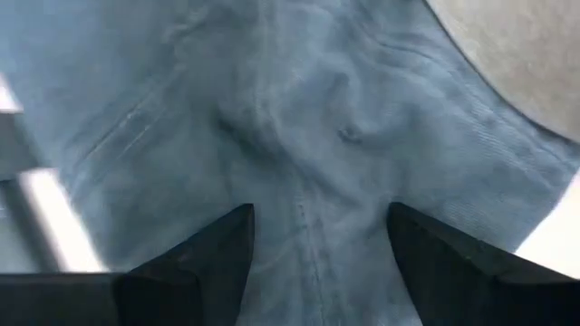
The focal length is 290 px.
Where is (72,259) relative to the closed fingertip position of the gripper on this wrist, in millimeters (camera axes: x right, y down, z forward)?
(-113, 26, 26)

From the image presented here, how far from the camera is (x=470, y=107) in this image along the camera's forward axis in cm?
10.0

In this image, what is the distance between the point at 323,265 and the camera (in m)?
0.11

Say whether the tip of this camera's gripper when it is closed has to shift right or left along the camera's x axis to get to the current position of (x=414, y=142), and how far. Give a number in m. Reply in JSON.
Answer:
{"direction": "right", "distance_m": 0.033}

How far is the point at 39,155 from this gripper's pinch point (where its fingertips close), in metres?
0.12

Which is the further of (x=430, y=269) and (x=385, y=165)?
(x=385, y=165)

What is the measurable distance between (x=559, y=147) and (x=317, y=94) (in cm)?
8.4

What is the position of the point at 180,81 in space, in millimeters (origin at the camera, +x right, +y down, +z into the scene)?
(-40, -30, 104)

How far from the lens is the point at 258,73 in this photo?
0.333 ft

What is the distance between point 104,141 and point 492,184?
13.9 cm

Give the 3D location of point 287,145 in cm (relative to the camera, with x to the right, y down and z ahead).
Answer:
(-0.1, -0.7, 10.2)

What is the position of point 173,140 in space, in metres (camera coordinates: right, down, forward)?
(-0.043, -0.009, 0.105)

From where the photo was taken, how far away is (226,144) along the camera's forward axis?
0.11 metres

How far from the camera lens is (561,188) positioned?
0.10 meters

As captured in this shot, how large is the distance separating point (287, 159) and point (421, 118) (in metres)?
0.05

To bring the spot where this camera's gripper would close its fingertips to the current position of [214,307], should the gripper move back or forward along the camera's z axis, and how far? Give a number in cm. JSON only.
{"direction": "back", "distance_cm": 4.2}

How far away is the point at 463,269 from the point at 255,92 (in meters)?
0.08

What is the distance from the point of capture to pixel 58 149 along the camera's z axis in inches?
4.28

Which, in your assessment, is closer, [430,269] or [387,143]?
[430,269]

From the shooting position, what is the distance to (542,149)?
0.10 meters

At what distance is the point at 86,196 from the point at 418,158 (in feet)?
0.40

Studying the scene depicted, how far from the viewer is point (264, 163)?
0.347 ft

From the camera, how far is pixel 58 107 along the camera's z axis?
10.8cm

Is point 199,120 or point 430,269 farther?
point 199,120

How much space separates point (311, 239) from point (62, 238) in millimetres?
116
